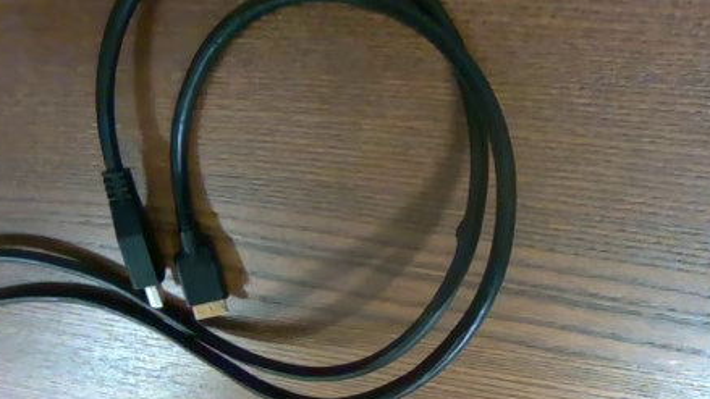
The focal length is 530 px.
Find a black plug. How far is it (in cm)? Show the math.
Pixel: (136, 243)
Opposite edges: (113, 170), (158, 307)
Size in pixels = √((158 - 113)² + (307 - 170)²) = 144 px
True size ≈ 5.3 cm
Depth = focal length · true size / size in pixels = 530 · 5.3 / 144 = 19.5 cm
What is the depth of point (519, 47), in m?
0.151
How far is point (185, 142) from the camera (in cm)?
18.5
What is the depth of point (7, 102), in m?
0.197
